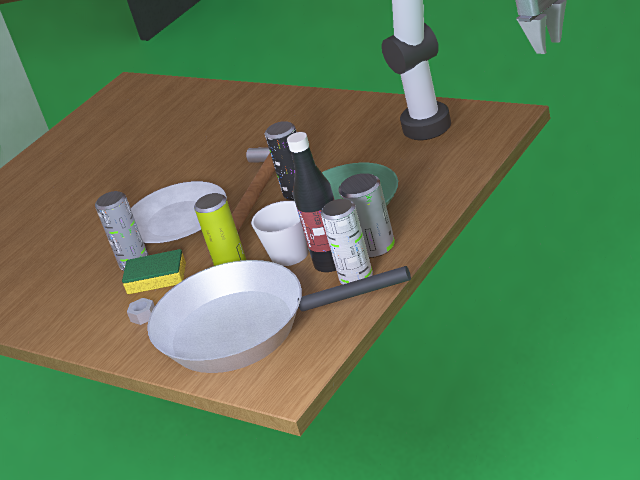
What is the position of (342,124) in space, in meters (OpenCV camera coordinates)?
(0.043, -0.218, 2.347)

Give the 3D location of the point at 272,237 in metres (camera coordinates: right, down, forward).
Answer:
(-0.075, -0.004, 1.955)

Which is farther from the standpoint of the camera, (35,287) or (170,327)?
(35,287)

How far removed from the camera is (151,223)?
2203mm

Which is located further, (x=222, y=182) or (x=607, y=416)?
(x=607, y=416)

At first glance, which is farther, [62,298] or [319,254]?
[62,298]

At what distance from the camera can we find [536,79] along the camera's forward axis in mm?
3768

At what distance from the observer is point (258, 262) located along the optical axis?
1946 mm

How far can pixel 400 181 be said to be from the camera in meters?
2.129

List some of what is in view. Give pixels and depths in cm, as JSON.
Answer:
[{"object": "sponge", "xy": [154, 271], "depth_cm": 202.3}]

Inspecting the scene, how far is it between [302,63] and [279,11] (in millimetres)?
503

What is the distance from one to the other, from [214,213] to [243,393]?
1.053 ft

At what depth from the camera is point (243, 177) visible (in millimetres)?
2269

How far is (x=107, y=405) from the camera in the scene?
9.672ft

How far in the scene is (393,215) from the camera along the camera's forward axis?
2046 mm

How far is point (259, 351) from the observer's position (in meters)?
1.789

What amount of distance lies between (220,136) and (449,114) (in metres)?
0.468

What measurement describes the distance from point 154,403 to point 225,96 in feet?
2.584
